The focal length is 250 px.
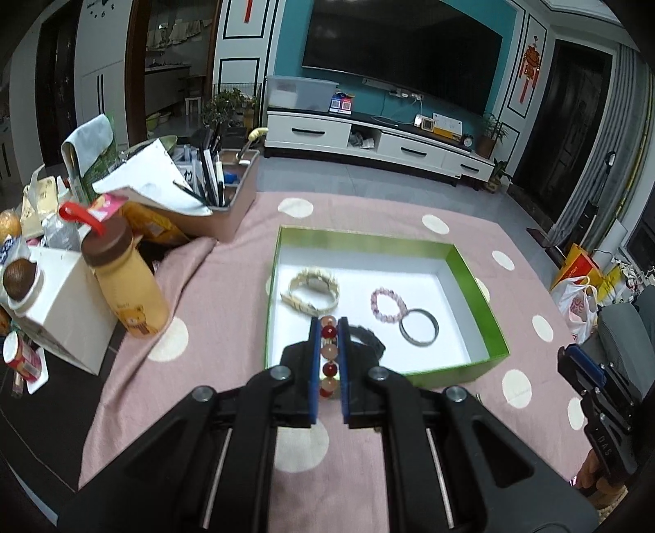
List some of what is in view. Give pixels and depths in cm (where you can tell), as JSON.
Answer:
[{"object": "yellow bottle", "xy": [127, 279], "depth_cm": 19.9}, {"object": "green box", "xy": [474, 301], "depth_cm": 31.3}, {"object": "cream watch", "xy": [314, 289], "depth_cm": 35.6}, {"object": "white carton", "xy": [62, 304]}, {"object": "grey bangle", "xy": [418, 327]}, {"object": "pink bead bracelet", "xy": [388, 306]}]

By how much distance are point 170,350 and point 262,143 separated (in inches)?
72.33

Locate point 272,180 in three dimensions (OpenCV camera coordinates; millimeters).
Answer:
(-353, -504, 1518)

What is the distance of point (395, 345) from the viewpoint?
0.31 metres

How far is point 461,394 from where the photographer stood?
60 millimetres

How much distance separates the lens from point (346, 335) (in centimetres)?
10.4

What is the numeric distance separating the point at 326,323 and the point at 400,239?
259 millimetres

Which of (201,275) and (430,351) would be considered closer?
(430,351)

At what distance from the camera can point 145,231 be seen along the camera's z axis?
288 millimetres

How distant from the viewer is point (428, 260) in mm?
396

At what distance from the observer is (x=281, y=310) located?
0.32 metres

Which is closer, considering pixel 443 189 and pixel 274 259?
pixel 274 259

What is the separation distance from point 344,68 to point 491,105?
150.5cm

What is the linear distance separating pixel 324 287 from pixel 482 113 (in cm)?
250.6

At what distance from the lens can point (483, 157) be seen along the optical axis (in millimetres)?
1983

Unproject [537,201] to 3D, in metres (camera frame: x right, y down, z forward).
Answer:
(2.417, -0.680, 2.093)

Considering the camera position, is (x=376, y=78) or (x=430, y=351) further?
(x=376, y=78)

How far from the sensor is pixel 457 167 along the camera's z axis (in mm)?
1906
